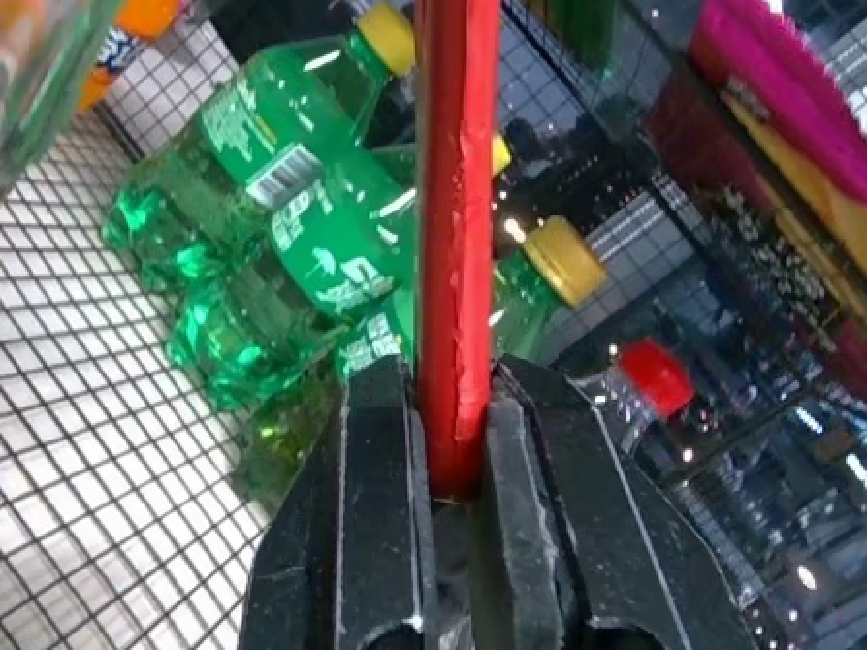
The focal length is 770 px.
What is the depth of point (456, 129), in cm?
7.2
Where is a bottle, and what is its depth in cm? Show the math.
Position in the image: (297, 105)
Edges: (136, 253), (401, 14)
Span in the image = sqrt((401 - 136)**2 + (253 - 14)**2) = 357 px
Real span ~ 15.4 cm
Distance = focal length * real span / span in the image = 770 * 15.4 / 357 = 33.2 cm
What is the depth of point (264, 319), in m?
0.310
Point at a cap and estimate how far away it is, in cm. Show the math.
Position in the image: (555, 249)
Edges: (545, 276), (585, 242)
Span in the image = sqrt((585 - 545)**2 + (276 - 242)**2) = 52 px
Real span ~ 1.9 cm
Distance = focal length * real span / span in the image = 770 * 1.9 / 52 = 28.1 cm
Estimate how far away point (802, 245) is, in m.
0.222
